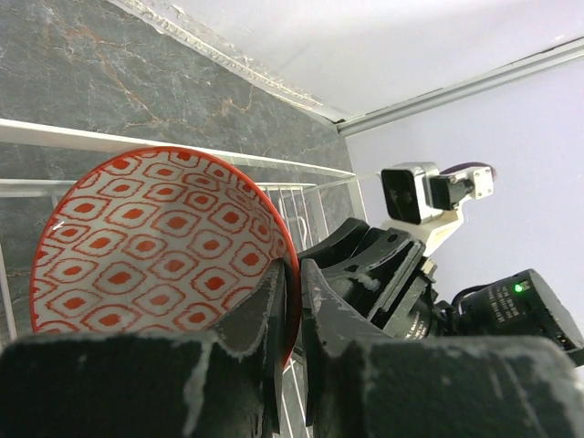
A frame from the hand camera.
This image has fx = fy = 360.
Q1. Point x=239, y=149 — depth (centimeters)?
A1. 41.7 cm

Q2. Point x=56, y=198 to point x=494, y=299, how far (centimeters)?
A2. 28.6 cm

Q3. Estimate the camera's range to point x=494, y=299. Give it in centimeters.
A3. 23.5 cm

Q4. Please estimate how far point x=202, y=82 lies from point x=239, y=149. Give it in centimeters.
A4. 8.2 cm

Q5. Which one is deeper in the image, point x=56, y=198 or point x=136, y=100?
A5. Point x=136, y=100

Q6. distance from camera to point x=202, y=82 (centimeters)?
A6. 38.0 cm

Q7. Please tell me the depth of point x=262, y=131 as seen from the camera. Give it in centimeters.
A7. 48.1 cm

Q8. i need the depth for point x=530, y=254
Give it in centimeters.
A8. 75.1 cm

